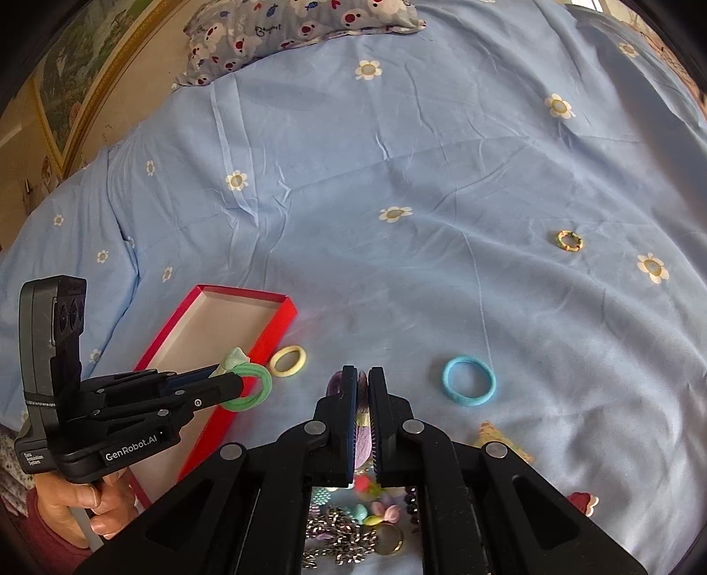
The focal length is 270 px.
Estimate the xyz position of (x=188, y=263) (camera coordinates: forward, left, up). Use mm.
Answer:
(542, 400, 94)

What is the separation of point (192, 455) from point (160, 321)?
37.6 centimetres

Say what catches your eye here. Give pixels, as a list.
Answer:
- blue hair tie (469, 380)
- small gold ring (568, 241)
- purple hair tie (363, 437)
- pillow (305, 26)

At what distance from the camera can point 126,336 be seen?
48.6cm

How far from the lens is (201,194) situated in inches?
19.15

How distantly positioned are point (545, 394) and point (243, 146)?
1.946 ft

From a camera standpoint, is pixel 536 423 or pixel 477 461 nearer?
pixel 477 461

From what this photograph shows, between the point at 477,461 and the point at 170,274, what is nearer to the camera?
the point at 477,461

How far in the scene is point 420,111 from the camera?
1.141ft

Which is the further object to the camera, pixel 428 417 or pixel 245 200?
pixel 245 200

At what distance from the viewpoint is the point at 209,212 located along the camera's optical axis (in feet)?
1.644

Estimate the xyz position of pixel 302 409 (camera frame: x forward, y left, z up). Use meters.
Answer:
(0.212, 0.048, -0.089)

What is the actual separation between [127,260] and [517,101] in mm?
1060

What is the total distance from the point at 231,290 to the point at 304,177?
24.2 centimetres

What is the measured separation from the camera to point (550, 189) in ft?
0.880

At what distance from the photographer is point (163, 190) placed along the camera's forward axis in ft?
1.669

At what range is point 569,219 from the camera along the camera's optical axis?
23.6 centimetres

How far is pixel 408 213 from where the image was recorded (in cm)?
33.9
